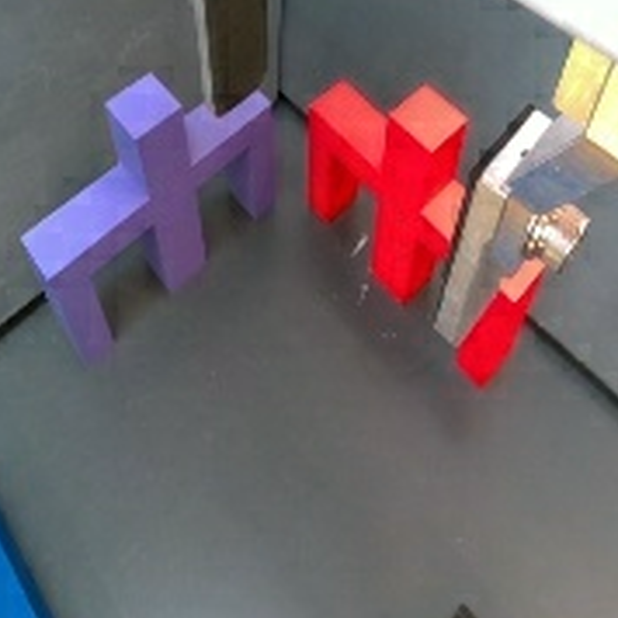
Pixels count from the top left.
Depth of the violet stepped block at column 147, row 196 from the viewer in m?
0.301
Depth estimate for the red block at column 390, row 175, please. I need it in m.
0.305
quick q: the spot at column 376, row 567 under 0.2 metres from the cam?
nope
